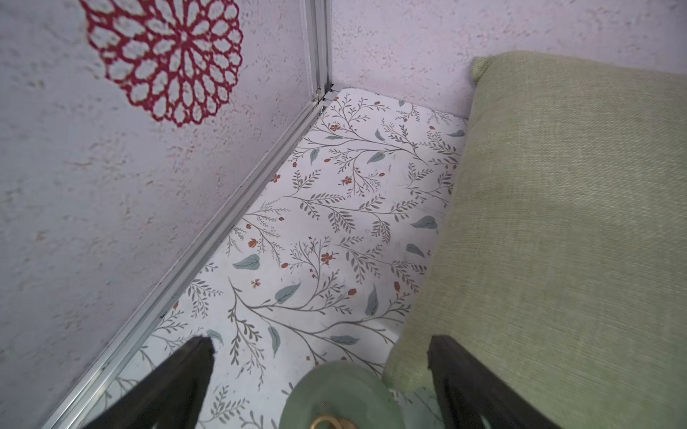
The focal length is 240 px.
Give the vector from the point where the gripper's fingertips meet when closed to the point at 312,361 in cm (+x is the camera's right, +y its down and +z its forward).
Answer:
(-1.5, 8.5, 13.8)

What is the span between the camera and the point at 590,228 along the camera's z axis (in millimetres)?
152

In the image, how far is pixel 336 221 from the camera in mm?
311

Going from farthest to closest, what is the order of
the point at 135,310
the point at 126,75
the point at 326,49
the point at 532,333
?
the point at 326,49, the point at 135,310, the point at 126,75, the point at 532,333

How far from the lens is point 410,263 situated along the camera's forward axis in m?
0.278

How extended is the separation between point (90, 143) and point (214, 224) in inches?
6.70

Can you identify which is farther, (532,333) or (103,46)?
(103,46)

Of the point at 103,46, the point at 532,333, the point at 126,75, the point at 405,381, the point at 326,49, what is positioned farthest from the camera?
the point at 326,49

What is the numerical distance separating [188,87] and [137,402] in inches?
11.72

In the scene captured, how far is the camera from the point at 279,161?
0.400 metres

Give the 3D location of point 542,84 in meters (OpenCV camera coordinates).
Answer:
(0.226, -0.125, 0.251)

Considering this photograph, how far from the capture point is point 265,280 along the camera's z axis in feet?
0.905

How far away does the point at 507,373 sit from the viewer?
13.6cm

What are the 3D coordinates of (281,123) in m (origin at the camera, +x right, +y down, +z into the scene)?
(-0.085, -0.152, 0.439)

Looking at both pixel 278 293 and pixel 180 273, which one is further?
pixel 180 273

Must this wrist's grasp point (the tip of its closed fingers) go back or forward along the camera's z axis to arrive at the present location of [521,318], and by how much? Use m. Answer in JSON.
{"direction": "forward", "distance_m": 0.048}

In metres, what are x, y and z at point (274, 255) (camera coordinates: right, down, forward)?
(-0.065, 0.049, 0.291)

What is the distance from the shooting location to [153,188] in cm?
28.2

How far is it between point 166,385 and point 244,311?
0.205 metres

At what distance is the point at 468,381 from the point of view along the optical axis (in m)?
0.071

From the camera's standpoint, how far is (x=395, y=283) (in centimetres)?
26.7

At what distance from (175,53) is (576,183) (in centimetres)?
37.3

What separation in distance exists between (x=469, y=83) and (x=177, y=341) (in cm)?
50.4

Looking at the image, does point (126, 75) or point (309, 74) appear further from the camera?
point (309, 74)

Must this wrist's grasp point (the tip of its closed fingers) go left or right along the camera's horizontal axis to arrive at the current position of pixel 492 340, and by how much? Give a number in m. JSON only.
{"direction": "right", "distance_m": 0.099}

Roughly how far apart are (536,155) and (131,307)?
46.5cm

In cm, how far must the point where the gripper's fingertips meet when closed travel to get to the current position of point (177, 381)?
5.1
